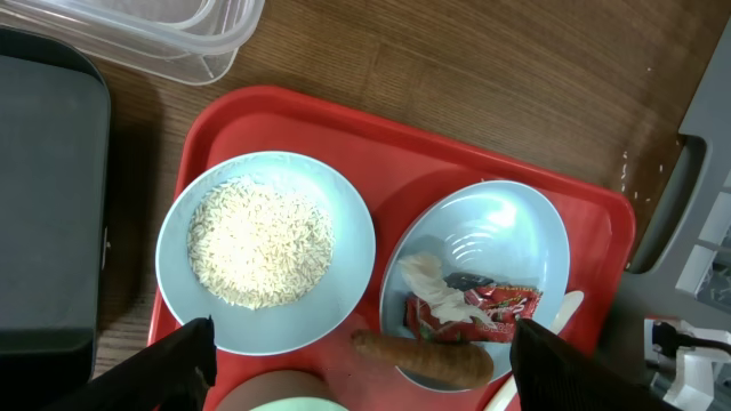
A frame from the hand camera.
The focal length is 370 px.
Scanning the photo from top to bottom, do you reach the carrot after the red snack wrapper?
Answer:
Yes
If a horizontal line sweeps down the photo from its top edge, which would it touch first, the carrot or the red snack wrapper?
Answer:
The red snack wrapper
